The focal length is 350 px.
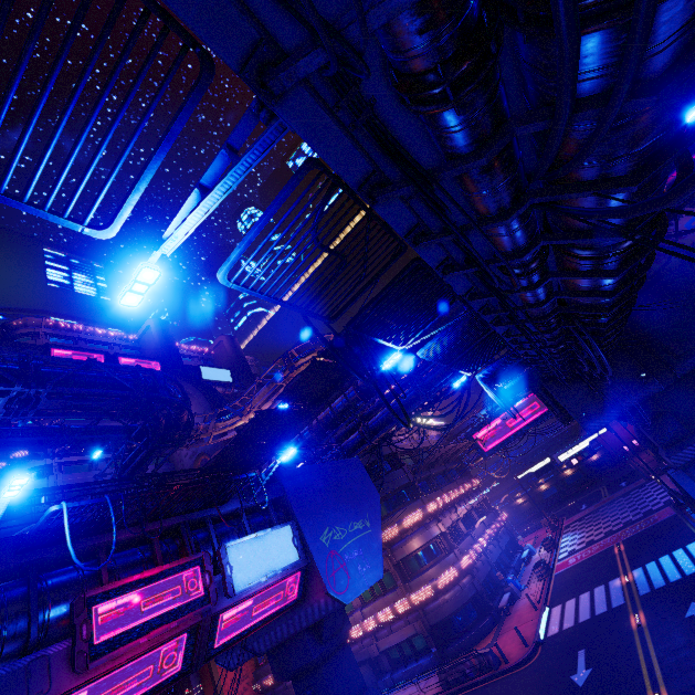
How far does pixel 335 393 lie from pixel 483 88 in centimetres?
2343

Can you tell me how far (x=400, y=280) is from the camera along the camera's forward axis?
7.74m

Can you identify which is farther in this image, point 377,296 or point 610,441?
point 610,441

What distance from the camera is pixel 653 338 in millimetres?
25881

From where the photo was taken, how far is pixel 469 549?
100ft

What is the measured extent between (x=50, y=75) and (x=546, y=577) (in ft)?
129

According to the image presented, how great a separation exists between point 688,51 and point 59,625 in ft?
49.0

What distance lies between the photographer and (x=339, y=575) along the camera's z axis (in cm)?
1512

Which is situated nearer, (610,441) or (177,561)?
(177,561)

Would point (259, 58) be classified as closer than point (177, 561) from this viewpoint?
Yes

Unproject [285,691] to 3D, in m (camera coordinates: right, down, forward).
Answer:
(-5.64, 31.42, 32.44)

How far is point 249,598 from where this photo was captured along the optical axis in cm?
1226

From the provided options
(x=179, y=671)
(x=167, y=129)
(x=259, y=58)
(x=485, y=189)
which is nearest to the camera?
(x=259, y=58)

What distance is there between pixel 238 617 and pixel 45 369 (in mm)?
14599

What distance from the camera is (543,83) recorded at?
3.62 meters

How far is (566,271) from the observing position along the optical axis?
25.5ft

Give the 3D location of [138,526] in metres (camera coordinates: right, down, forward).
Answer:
(-6.44, 5.52, 10.97)

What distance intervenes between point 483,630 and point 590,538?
1467 cm

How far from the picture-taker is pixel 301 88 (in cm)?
349

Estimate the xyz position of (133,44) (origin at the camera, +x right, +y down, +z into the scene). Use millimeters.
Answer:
(-1766, -2498, 2920)

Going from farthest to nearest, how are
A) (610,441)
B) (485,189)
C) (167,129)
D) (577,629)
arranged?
(610,441)
(577,629)
(485,189)
(167,129)

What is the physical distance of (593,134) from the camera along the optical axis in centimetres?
348

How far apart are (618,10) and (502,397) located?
18.5 metres
